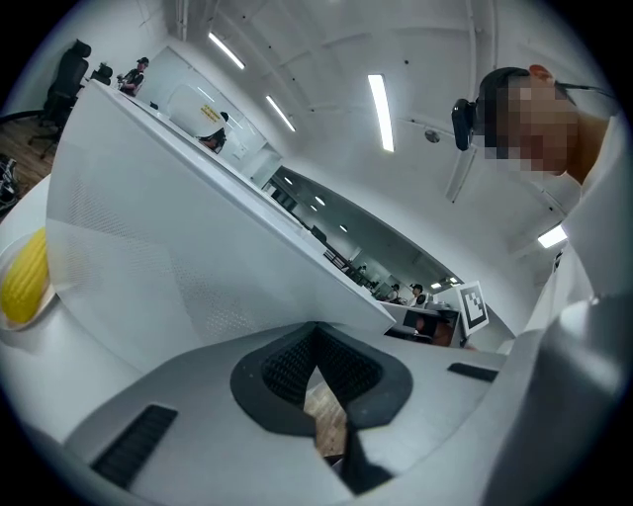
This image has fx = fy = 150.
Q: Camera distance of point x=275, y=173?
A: Point x=275, y=173 sits 16.9 feet from the camera.
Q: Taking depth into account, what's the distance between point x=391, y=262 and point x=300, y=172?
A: Between point x=391, y=262 and point x=300, y=172, the distance is 14.6 feet.
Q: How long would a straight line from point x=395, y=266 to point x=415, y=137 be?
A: The estimated distance from point x=415, y=137 to point x=395, y=266 is 13.8 feet.
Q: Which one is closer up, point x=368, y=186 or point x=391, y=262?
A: In this photo, of point x=368, y=186 and point x=391, y=262, the one closer to the camera is point x=368, y=186.
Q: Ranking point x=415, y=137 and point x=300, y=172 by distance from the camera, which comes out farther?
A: Given point x=415, y=137 and point x=300, y=172, the farther one from the lens is point x=300, y=172.
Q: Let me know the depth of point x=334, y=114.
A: The estimated depth of point x=334, y=114 from the camera is 10.0 feet.
